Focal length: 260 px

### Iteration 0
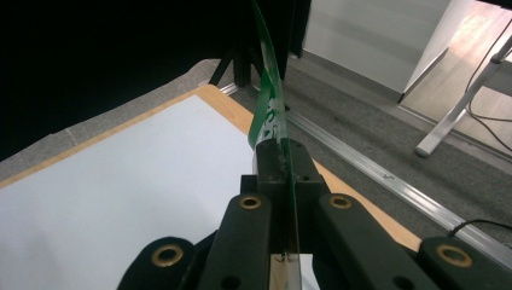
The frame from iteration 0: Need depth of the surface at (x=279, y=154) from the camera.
0.3 ft.
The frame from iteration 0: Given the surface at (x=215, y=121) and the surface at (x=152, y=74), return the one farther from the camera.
The surface at (x=152, y=74).

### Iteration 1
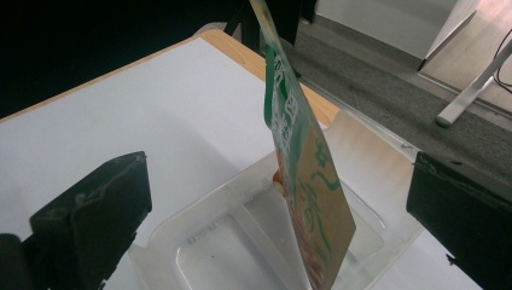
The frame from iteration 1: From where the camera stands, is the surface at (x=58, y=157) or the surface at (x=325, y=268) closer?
The surface at (x=325, y=268).

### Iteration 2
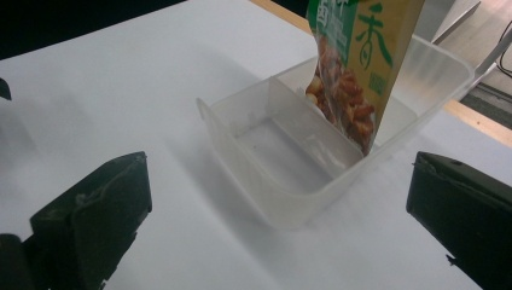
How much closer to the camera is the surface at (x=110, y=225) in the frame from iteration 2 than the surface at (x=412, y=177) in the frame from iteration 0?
3.9 ft.
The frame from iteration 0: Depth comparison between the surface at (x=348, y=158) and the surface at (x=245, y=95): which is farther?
The surface at (x=245, y=95).
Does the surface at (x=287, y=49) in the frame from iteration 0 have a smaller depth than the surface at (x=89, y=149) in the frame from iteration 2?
Nope.
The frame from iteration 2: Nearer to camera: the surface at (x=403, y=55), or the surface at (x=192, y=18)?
The surface at (x=403, y=55).
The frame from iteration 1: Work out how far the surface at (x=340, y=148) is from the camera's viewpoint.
1.0 ft.
